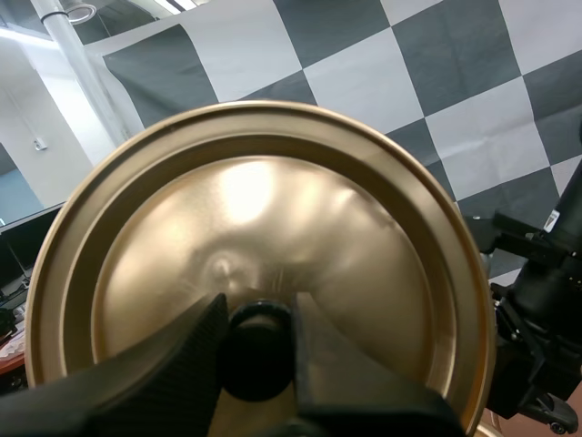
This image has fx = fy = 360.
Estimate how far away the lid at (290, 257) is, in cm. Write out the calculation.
True size ≈ 17.2 cm
Edges: (51, 230), (485, 279)
Size in pixels = √((485 − 51)² + (279 − 230)²) = 437 px
Depth = focal length × true size ÷ size in pixels = 360 × 17.2 ÷ 437 = 14.2 cm
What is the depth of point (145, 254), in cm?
14.5
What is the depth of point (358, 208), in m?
0.15
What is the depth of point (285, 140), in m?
0.15
